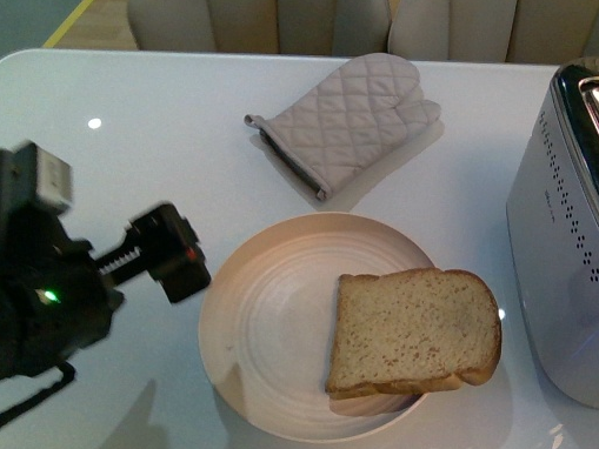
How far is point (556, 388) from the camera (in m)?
0.38
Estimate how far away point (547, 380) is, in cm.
38.5
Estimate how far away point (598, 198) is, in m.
0.30
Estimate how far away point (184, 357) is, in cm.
42.6
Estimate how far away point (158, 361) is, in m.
0.44
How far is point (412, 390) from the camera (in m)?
0.37
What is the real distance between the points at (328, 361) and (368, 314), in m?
0.05
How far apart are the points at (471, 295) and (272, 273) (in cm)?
19.4
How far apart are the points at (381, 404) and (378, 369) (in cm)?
3.4
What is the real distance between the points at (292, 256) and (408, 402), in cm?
18.2
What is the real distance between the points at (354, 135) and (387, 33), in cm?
28.9
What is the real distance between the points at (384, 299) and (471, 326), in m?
0.08
